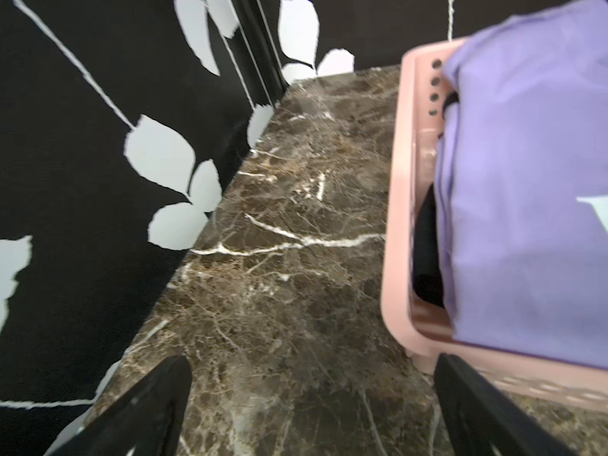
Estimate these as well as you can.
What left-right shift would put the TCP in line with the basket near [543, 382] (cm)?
Probably 7.9 cm right.
